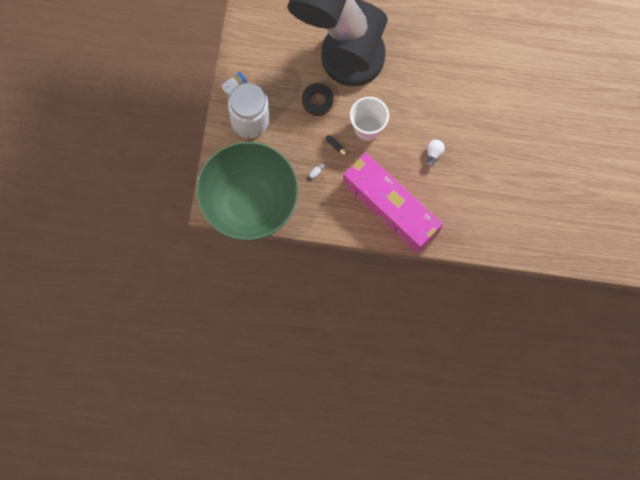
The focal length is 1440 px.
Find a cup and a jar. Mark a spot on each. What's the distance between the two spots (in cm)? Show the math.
Cup: at (369, 117), depth: about 284.6 cm
Jar: at (248, 110), depth: about 272.0 cm
Offset across the image: about 23.4 cm
Depth offset = 284.6 - 272.0 = 12.6 cm
Total distance = sqrt(offset across the image^2 + depth offset^2) = sqrt(23.4^2 + 12.6^2) = 26.6 cm
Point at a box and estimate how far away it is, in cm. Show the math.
Position in the image: (392, 203)
Opposite edges: (352, 166), (430, 239)
Span in pixels = sqrt((430 - 352)^2 + (239 - 166)^2) = 107 px
Actual span: about 20.6 cm
Distance = focal length * actual span / span in pixels = 1440 * 20.6 / 107 = 277.2 cm
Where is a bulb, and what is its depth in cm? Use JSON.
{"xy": [434, 152], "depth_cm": 280.5}
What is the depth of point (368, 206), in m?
2.80
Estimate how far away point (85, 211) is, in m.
3.44
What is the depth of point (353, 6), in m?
2.67
